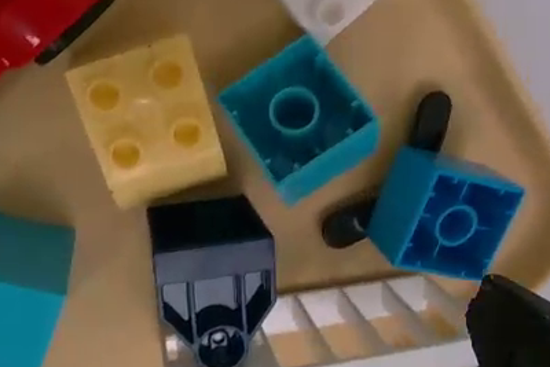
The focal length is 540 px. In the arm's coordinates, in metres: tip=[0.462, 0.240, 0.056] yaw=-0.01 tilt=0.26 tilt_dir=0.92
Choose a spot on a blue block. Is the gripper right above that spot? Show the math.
Blue block: at (301, 118)
Where the gripper would land: (178, 186)
Error right in the picture ≈ 0.035 m
Error up in the picture ≈ 0.017 m
Picture right, in the arm's axes = (cos(yaw), sin(yaw)) = (cos(-0.01), sin(-0.01)) = (1.000, -0.010)
Picture up, in the arm's axes = (-sin(yaw), cos(yaw)) = (0.010, 1.000)
Move = error right × picture right + error up × picture up = 0.035 × (1.000, -0.010) + 0.017 × (0.010, 1.000) = (0.035, 0.017) m
New position = tip + move = (0.462, 0.240) + (0.035, 0.017) = (0.497, 0.257) m
Length of the move = √(0.035² + 0.017²) = 0.039 m
Lined up (within 0.02 m)? 0.039 ≥ 0.02, so no
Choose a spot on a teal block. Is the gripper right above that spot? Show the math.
Teal block: at (6, 265)
Where the gripper would land: (178, 186)
Error right in the picture ≈ -0.047 m
Error up in the picture ≈ -0.018 m
Picture right, in the arm's axes = (cos(yaw), sin(yaw)) = (cos(-0.01), sin(-0.01)) = (1.000, -0.010)
Picture up, in the arm's axes = (-sin(yaw), cos(yaw)) = (0.010, 1.000)
Move = error right × picture right + error up × picture up = -0.047 × (1.000, -0.010) + (-0.018) × (0.010, 1.000) = (-0.047, -0.018) m
New position = tip + move = (0.462, 0.240) + (-0.047, -0.018) = (0.415, 0.222) m
Length of the move = √((-0.047)² + (-0.018)²) = 0.050 m
Lined up (within 0.02 m)? 0.050 ≥ 0.02, so no
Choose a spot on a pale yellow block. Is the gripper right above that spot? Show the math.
Pale yellow block: at (139, 98)
Where the gripper would land: (178, 186)
Error right in the picture ≈ -0.010 m
Error up in the picture ≈ 0.026 m
Picture right, in the arm's axes = (cos(yaw), sin(yaw)) = (cos(-0.01), sin(-0.01)) = (1.000, -0.010)
Picture up, in the arm's axes = (-sin(yaw), cos(yaw)) = (0.010, 1.000)
Move = error right × picture right + error up × picture up = -0.010 × (1.000, -0.010) + 0.026 × (0.010, 1.000) = (-0.010, 0.026) m
New position = tip + move = (0.462, 0.240) + (-0.010, 0.026) = (0.452, 0.266) m
Length of the move = √((-0.010)² + 0.026²) = 0.028 m
Lined up (within 0.02 m)? 0.028 ≥ 0.02, so no
